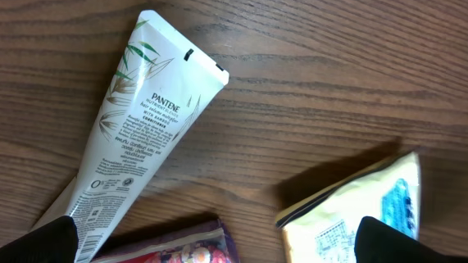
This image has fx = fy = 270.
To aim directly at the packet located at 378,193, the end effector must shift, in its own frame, down.
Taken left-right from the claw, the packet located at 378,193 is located 132 mm right.
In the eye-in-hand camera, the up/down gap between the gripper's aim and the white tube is 31 mm up.
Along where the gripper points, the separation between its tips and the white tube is 94 mm.
